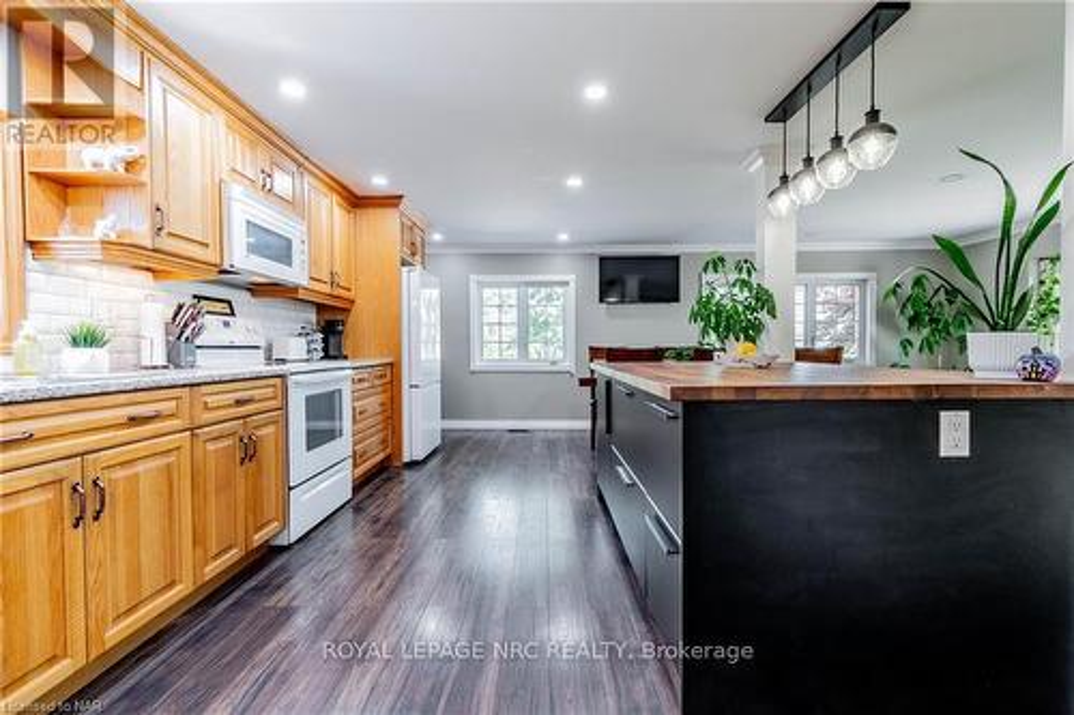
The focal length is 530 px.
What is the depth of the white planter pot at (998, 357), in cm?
142.0
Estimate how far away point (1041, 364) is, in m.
1.348
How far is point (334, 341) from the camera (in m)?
4.367
